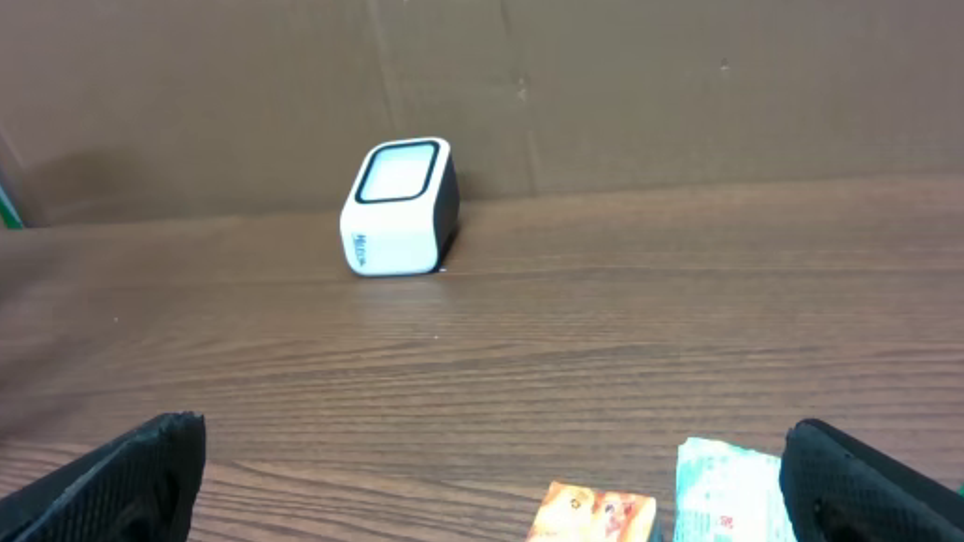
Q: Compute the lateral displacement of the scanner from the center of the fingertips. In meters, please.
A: Maybe 0.086 m left.
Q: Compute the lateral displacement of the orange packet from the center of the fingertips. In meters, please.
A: Maybe 0.042 m right.
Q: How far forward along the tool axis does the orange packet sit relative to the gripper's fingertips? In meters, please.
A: 0.112 m.
